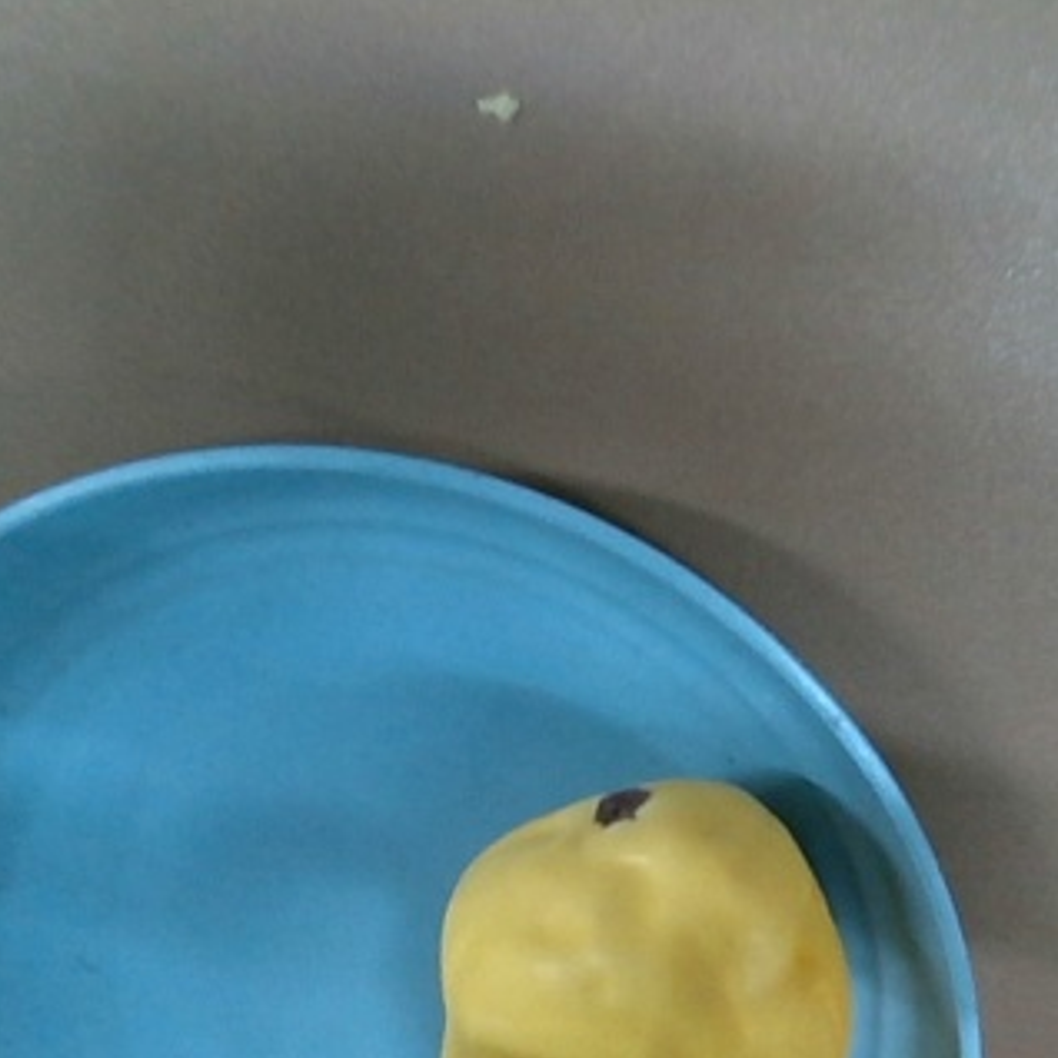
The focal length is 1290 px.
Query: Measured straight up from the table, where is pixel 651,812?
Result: 2.6 centimeters
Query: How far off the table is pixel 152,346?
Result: 0.0 centimeters
